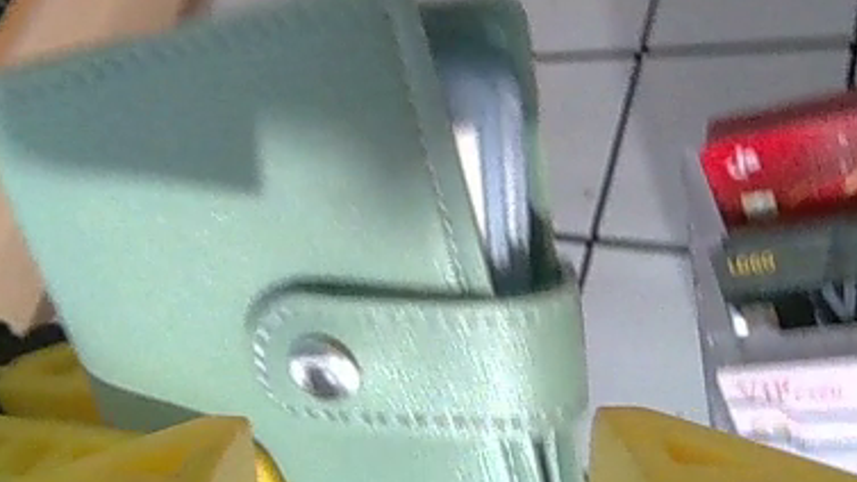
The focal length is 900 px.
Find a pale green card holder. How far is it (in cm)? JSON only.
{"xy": [235, 189], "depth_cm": 12.2}
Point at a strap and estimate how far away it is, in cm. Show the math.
Location: (448, 364)
Endpoints: (253, 363), (582, 355)
Apparent size = sqrt((582 - 253)**2 + (363 - 355)**2) = 329 px
Actual size ~ 4.8 cm
Depth = focal length * actual size / apparent size = 900 * 4.8 / 329 = 13.1 cm
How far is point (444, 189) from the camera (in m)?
0.12
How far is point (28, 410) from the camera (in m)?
0.17
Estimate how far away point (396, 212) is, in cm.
12.0
